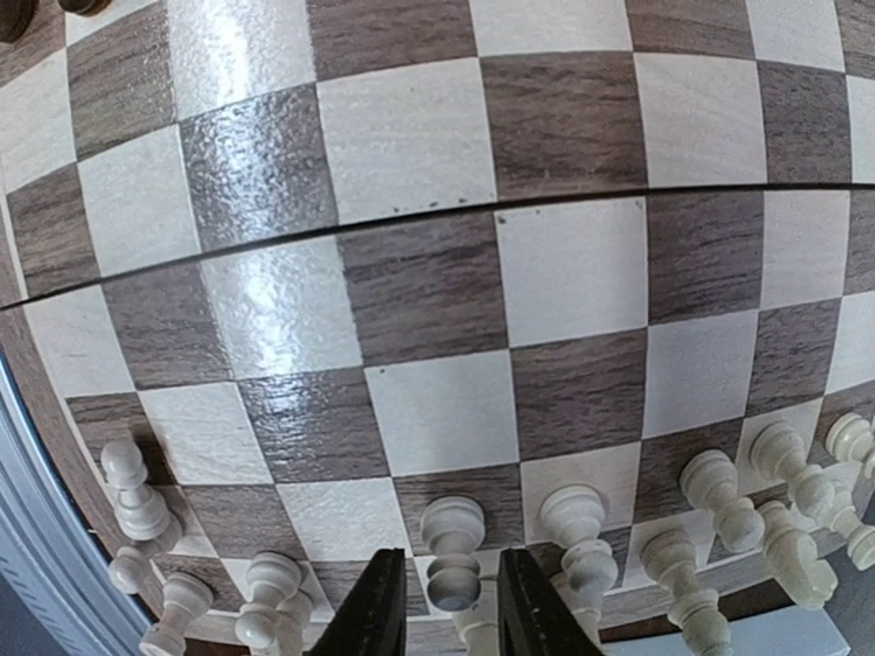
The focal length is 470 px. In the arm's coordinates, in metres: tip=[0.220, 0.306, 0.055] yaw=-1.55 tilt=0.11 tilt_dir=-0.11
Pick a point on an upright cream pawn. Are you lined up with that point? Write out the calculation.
Upright cream pawn: at (451, 547)
Spot straight below the gripper: (452, 573)
Error right in the picture ≈ 0.000 m
Error up in the picture ≈ 0.002 m
Picture right, in the arm's axes = (cos(yaw), sin(yaw)) = (cos(-1.55), sin(-1.55)) = (0.021, -1.000)
Picture up, in the arm's axes = (-sin(yaw), cos(yaw)) = (1.000, 0.021)
Move = error right · picture right + error up · picture up = 0.000 · (0.021, -1.000) + 0.002 · (1.000, 0.021) = (0.002, 0.000) m
Goal = tip + move = (0.220, 0.306) + (0.002, 0.000) = (0.222, 0.306) m
Length of the move = √(0.002² + 0.000²) = 0.002 m
Lined up (within 0.02 m)? 0.002 < 0.02, so yes
